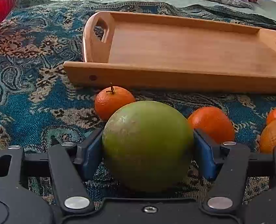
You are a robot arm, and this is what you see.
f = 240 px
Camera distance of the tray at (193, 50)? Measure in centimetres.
The camera is 35.0 centimetres from the tray at (193, 50).

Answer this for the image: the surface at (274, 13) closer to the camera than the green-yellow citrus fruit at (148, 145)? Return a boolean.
False

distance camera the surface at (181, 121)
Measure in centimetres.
The camera is 13.1 centimetres from the surface at (181, 121).

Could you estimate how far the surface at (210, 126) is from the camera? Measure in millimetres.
The camera is 168 millimetres from the surface at (210, 126).

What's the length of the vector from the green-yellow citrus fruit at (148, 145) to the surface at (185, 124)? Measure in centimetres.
That's roughly 2.6 centimetres.

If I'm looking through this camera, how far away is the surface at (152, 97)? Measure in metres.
That's 0.248 metres.

